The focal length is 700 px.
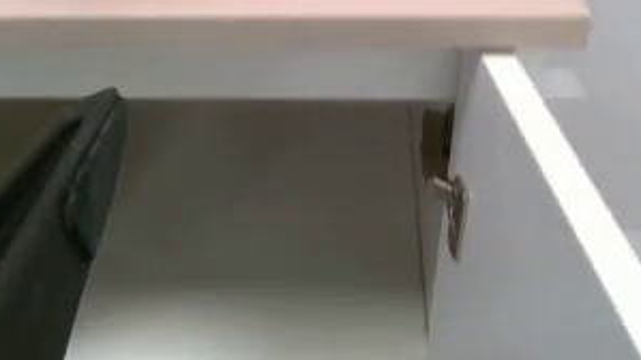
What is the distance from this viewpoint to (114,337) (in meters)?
0.63

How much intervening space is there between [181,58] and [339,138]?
17.77 inches

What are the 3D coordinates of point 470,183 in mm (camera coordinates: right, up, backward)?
(79, -2, -370)

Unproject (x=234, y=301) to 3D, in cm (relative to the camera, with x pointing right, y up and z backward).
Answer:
(-7.8, -10.9, -64.7)

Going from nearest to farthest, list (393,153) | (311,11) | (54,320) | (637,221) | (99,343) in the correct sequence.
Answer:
1. (54,320)
2. (311,11)
3. (99,343)
4. (393,153)
5. (637,221)

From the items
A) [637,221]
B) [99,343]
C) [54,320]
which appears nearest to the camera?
[54,320]

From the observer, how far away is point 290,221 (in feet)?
2.33

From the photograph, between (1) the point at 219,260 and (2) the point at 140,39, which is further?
(1) the point at 219,260

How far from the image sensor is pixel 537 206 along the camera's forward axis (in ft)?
0.92

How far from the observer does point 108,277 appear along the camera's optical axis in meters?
0.67

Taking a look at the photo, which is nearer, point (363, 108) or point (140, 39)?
point (140, 39)

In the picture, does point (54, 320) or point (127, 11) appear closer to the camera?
point (54, 320)

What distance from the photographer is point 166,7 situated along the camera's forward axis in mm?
331

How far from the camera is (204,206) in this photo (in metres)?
0.73

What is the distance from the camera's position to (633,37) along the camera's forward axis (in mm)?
1001

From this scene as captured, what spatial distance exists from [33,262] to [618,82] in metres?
1.10

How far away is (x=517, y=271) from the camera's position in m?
0.31

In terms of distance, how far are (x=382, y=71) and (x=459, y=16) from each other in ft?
0.18

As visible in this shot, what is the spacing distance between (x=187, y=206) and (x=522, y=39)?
1.574 feet

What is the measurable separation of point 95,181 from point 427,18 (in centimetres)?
23.1

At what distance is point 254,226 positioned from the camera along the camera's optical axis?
0.71m

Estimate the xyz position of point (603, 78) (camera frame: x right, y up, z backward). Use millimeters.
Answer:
(436, 157, -1054)

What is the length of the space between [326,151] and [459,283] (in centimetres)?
37.6
